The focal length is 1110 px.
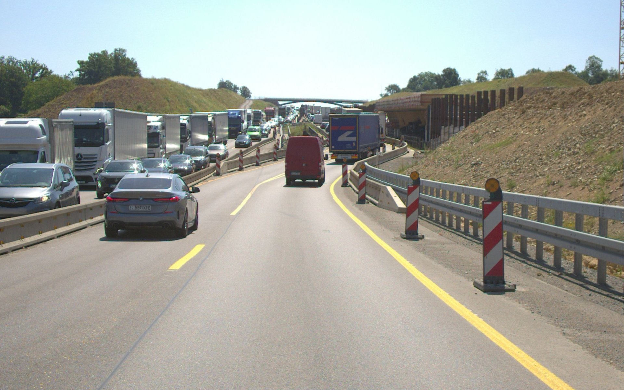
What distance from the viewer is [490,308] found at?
13.2 meters

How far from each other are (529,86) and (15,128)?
45229 mm

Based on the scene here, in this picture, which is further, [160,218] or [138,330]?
[160,218]

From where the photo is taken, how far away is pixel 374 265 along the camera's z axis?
1851 centimetres

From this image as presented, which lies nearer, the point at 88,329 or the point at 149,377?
the point at 149,377

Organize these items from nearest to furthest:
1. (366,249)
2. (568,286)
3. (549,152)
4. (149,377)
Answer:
(149,377) → (568,286) → (366,249) → (549,152)

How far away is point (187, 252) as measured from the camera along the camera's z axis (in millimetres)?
20667

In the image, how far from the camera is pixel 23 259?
18.7 meters

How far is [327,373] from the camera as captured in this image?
8.72 m

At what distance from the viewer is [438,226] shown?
3021 cm

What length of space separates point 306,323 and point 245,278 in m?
4.83

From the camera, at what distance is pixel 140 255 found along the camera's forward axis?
19.8m

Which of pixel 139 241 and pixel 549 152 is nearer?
pixel 139 241

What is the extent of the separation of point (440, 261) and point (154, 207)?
6656 mm

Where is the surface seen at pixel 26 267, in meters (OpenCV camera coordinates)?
(-4.49, 1.20, 17.61)

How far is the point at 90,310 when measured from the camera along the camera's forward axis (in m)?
12.4

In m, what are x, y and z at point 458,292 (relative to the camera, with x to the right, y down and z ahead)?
(1.97, 1.33, 14.79)

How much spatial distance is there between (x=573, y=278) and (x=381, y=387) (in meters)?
9.87

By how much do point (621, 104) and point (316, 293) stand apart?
114 feet

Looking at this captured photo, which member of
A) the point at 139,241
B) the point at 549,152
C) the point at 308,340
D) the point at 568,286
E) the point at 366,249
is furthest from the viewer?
the point at 549,152

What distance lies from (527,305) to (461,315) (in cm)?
142

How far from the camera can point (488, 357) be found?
31.6 feet

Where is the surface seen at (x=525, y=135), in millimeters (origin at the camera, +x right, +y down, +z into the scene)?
(10576, -2731, 54740)
